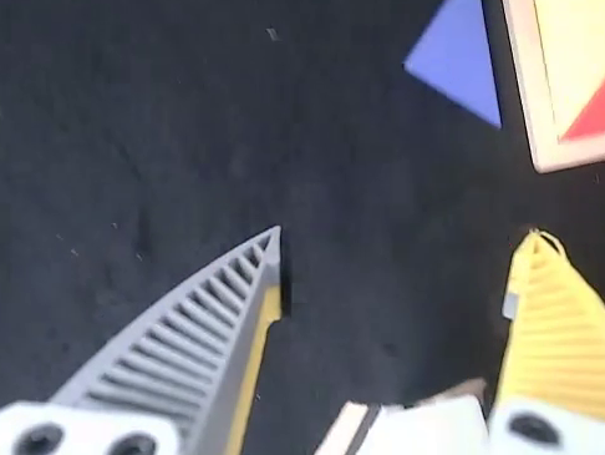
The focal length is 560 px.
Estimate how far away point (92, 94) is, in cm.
24.6
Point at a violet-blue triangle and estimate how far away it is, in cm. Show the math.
Pixel: (462, 52)
Endpoints: (406, 58), (488, 44)
Apparent size = √((488 - 406)² + (58 - 44)²) = 83 px
True size ≈ 3.3 cm
Depth = focal length × true size / apparent size = 560 × 3.3 / 83 = 22.3 cm
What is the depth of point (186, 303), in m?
0.10
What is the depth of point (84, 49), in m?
0.24
